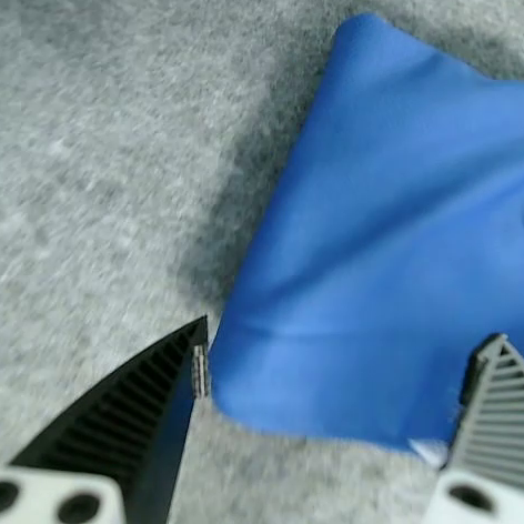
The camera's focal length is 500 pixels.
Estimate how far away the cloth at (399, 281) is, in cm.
15.7
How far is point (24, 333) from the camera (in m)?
0.200
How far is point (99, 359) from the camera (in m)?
0.206
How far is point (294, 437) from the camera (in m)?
0.214
